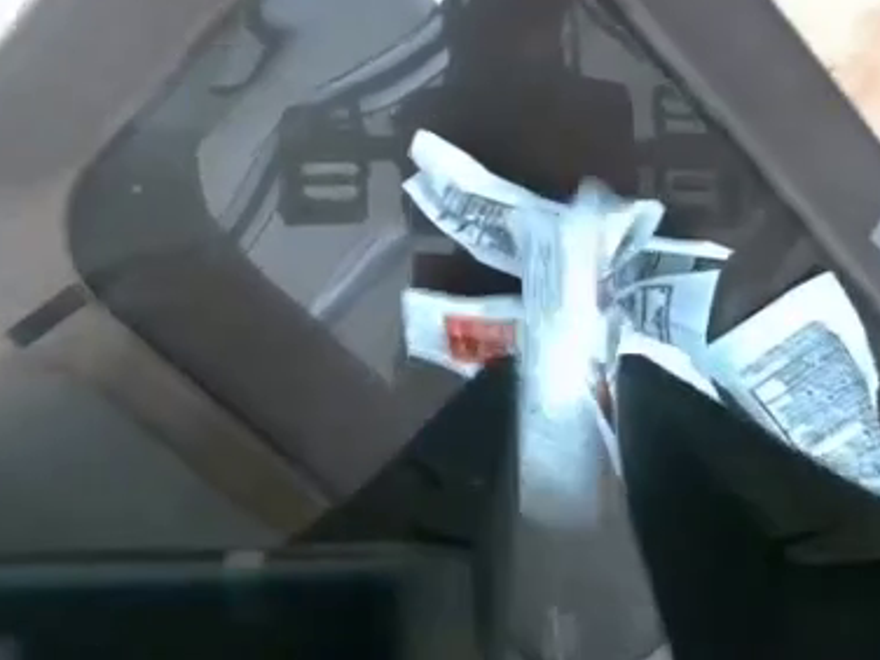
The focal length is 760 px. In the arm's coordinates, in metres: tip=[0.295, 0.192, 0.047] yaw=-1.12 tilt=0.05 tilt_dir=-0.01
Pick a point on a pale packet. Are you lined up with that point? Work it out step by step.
Pale packet: at (560, 326)
Spot straight below the gripper: (550, 335)
Gap right in the picture ≈ 0.002 m
Gap up in the picture ≈ 0.001 m
Picture right, in the arm's axes = (cos(yaw), sin(yaw)) = (cos(-1.12), sin(-1.12)) = (0.436, -0.900)
Picture up, in the arm's axes = (-sin(yaw), cos(yaw)) = (0.900, 0.436)
Move = gap right * picture right + gap up * picture up = 0.002 * (0.436, -0.900) + 0.001 * (0.900, 0.436) = (0.002, -0.001) m
New position = tip + move = (0.295, 0.192) + (0.002, -0.001) = (0.297, 0.191) m
Distance to move = sqrt(0.002^2 + (-0.001)^2) = 0.002 m
Lined up (within 0.02 m)? 0.002 < 0.02, so yes
